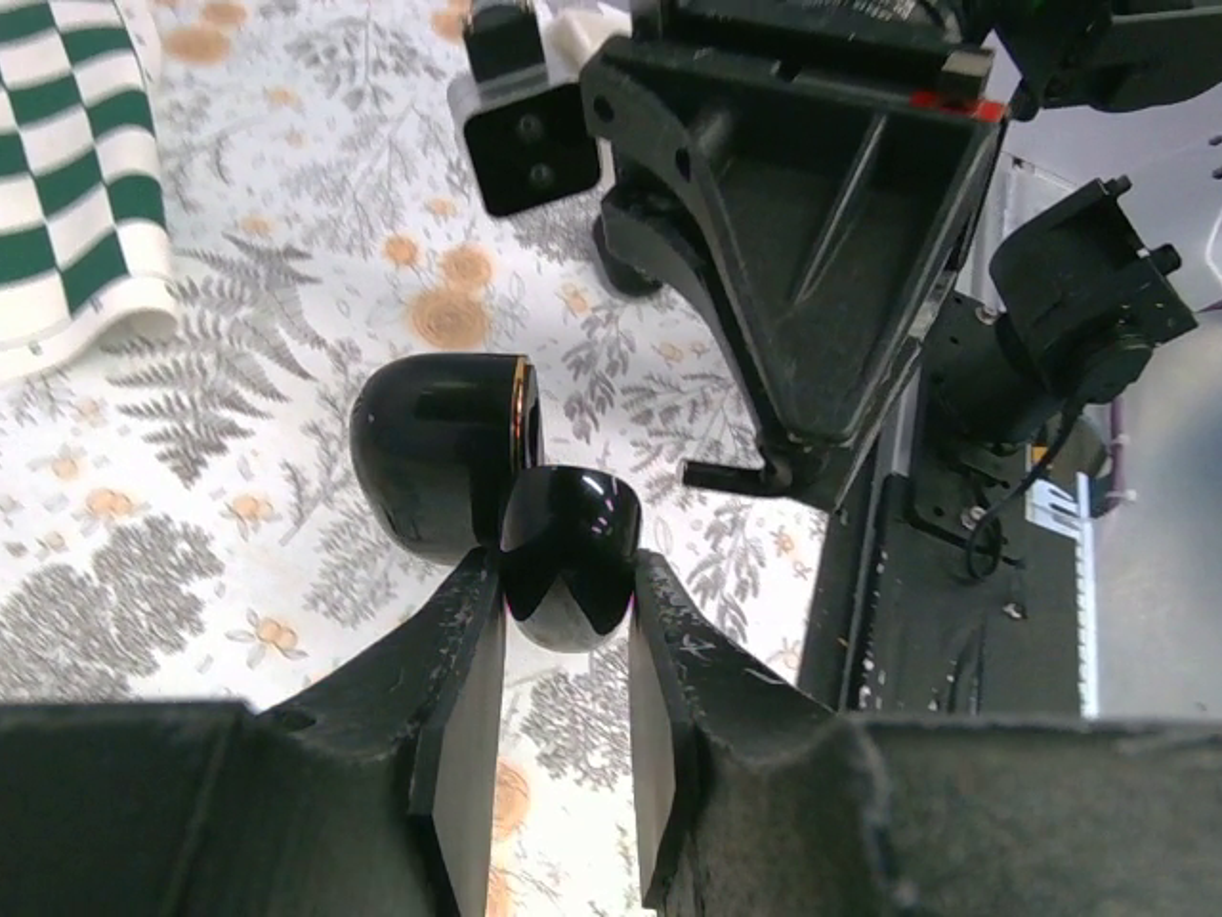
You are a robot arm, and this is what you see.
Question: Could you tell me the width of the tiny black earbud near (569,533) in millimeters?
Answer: It measures about 20 mm.

